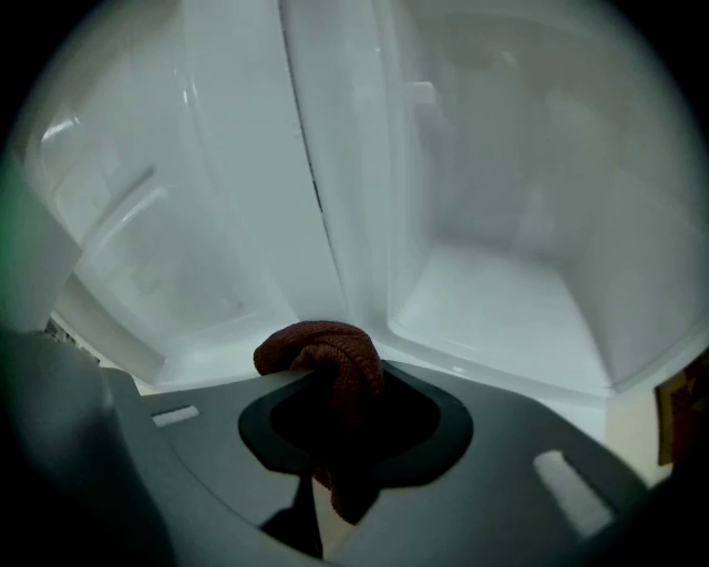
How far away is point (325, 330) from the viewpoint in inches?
3.90

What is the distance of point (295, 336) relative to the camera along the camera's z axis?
3.91 inches

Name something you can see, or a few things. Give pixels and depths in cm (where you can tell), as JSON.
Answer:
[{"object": "cloth", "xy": [322, 364], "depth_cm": 8.8}, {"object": "cabinet", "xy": [532, 178]}]

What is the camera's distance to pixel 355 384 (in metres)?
0.083

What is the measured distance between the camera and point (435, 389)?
0.062 m

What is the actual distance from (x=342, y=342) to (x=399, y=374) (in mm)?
36

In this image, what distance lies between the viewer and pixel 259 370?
0.329 ft

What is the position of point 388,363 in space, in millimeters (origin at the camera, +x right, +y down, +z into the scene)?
(18, 51, 92)

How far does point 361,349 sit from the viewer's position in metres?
0.091

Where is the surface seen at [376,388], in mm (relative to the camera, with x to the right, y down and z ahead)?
(10, 60, 81)

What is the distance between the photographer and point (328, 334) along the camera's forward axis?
97 mm

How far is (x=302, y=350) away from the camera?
9.5 centimetres
